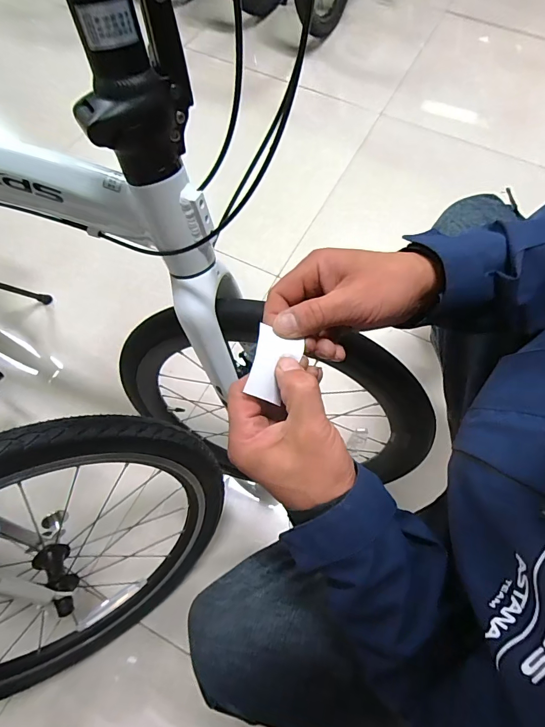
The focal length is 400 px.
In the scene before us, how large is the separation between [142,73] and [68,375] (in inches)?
29.00

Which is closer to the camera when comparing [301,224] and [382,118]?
[301,224]

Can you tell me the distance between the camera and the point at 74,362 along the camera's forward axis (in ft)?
2.896

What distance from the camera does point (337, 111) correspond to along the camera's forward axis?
4.302 ft

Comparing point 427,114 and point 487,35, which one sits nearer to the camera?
point 427,114

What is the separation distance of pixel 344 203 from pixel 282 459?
1.034m

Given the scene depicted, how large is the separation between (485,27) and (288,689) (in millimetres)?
2154

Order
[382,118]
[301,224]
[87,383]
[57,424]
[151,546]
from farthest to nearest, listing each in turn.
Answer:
[382,118], [301,224], [87,383], [151,546], [57,424]

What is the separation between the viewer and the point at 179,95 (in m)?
0.295

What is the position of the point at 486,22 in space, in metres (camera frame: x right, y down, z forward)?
(0.835, -1.333, 1.556)

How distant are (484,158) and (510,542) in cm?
137.1

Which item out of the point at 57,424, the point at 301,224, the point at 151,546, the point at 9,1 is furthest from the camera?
the point at 9,1

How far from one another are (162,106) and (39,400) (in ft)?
2.444

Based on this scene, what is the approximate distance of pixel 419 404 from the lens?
48.2 centimetres

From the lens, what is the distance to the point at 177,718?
2.166 feet

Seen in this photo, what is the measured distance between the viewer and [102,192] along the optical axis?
1.159 ft

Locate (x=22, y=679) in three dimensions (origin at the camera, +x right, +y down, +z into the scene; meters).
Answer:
(-0.352, 0.444, 0.561)

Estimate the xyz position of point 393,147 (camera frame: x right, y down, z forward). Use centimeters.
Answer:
(38.3, -68.6, 126.3)

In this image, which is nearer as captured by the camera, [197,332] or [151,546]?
[197,332]

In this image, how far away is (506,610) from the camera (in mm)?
213

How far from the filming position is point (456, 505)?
0.292 metres

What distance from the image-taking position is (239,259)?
3.347 feet

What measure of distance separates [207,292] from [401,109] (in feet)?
4.266
